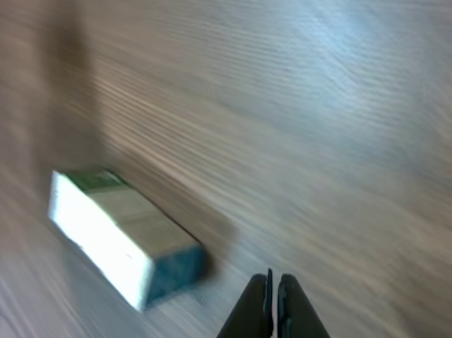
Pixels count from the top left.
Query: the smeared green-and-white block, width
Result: About 3.9 cm.
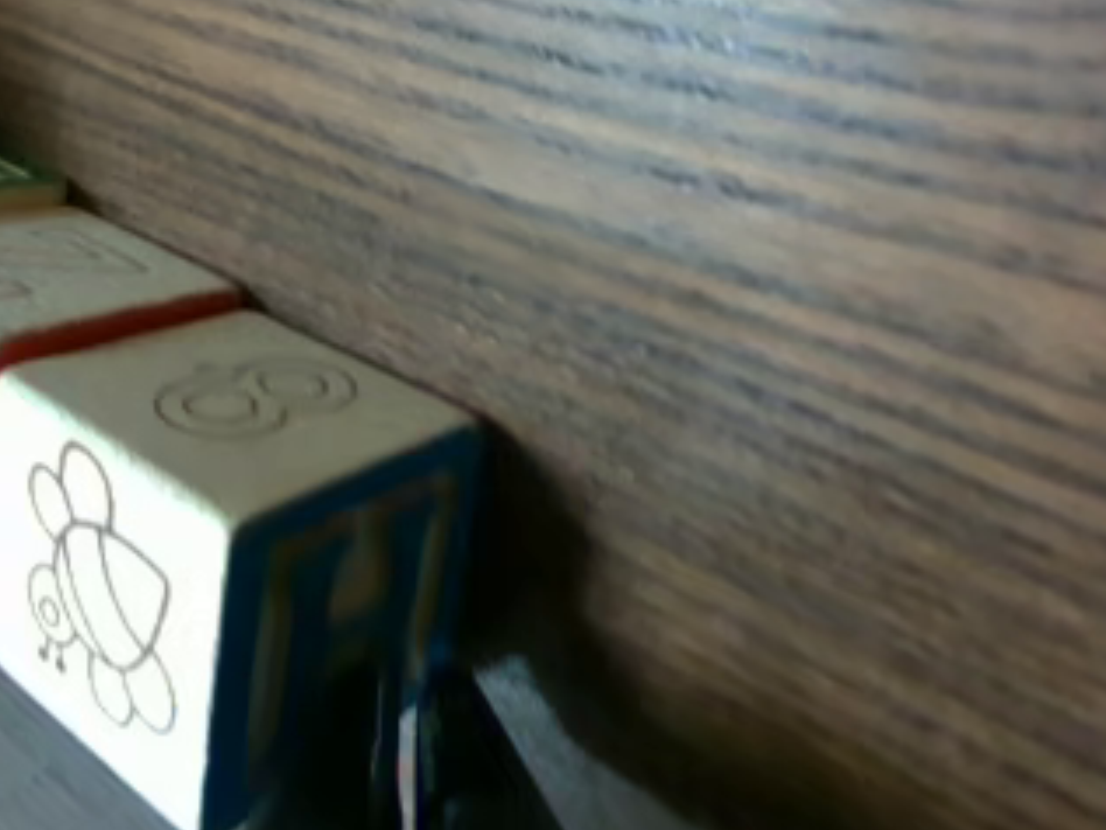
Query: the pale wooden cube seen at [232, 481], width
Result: About 3.6 cm.
